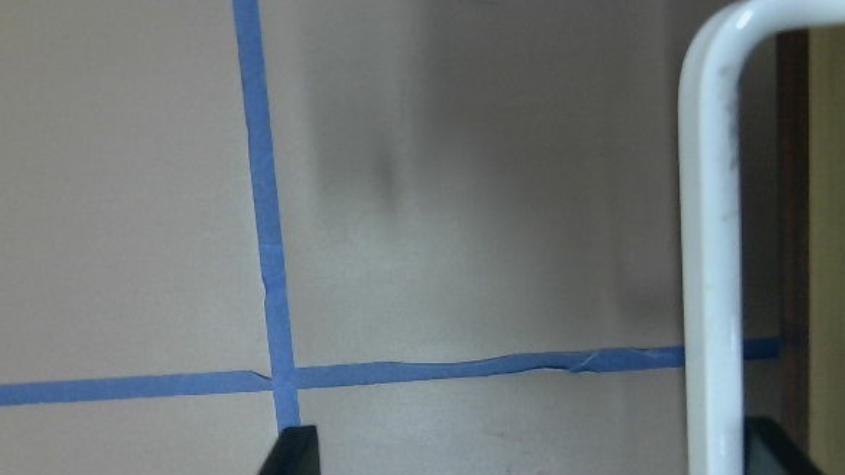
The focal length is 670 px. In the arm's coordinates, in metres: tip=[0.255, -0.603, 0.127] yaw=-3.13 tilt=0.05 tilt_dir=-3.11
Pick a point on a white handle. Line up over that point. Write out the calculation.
White handle: at (707, 98)
Spot straight below the gripper: (484, 293)
Gap right in the picture ≈ 0.039 m
Gap up in the picture ≈ 0.080 m
Picture right, in the arm's axes = (cos(yaw), sin(yaw)) = (cos(-3.13), sin(-3.13)) = (-1.000, -0.012)
Picture up, in the arm's axes = (-sin(yaw), cos(yaw)) = (0.012, -1.000)
Move = gap right × picture right + gap up × picture up = 0.039 × (-1.000, -0.012) + 0.080 × (0.012, -1.000) = (-0.038, -0.080) m
Target = tip + move = (0.255, -0.603) + (-0.038, -0.080) = (0.217, -0.683) m
Length of the move = √((-0.038)² + (-0.080)²) = 0.089 m
Already lined up (within 0.02 m)? 0.089 ≥ 0.02, so no
